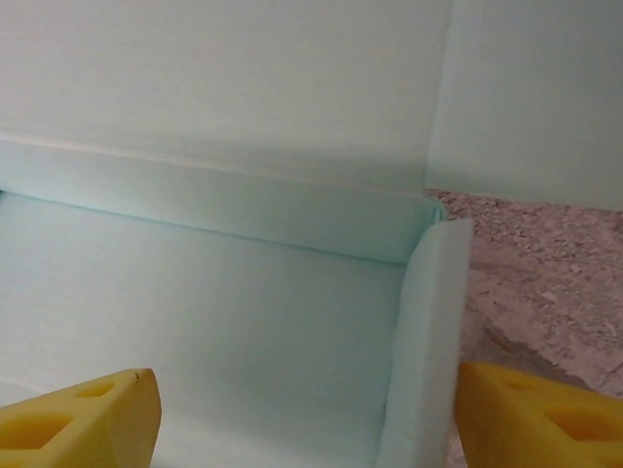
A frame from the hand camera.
### Looking at this photo, would you say point 237,365 is nearer to the camera than point 458,256? Yes or no?
no

### How far would I have to move to get from point 313,309 to point 237,365 in a straight line in inches? No need to be exact. Leave out the unit.
1

### Work out how far point 146,37 is from the camera's viewpoint. Use inches. No need to be exact. Leave out the unit.
5

### what is distance of point 376,309 to the camera
Use inches. No need to be exact. Leave out the unit.
5

### Point 190,75 and point 458,256: distance in inches? No need to be exact. Leave out the unit.
4

